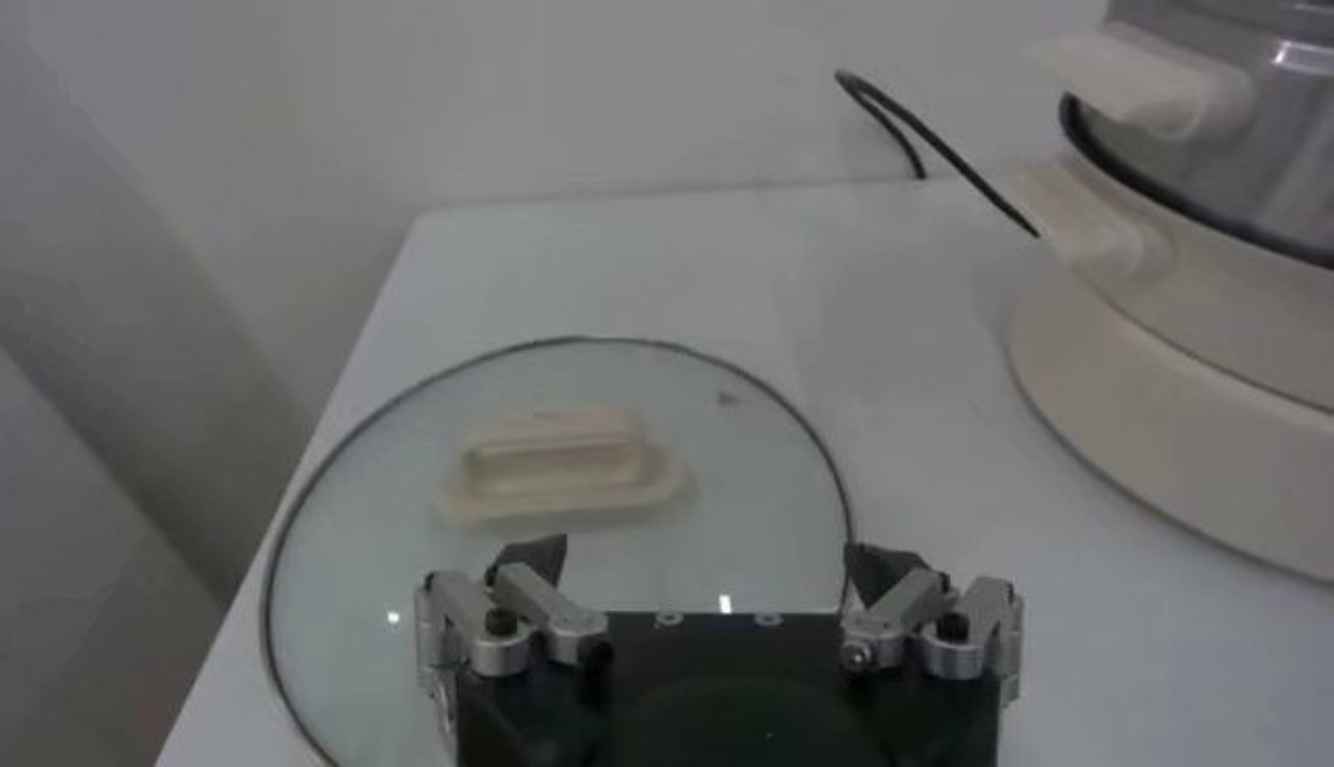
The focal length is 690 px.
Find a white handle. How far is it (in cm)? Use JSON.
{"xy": [559, 463], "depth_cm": 30.8}
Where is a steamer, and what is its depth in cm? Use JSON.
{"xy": [1209, 190], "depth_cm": 26.5}
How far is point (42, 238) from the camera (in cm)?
57.3
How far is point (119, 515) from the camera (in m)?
0.584
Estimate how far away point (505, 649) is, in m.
0.141
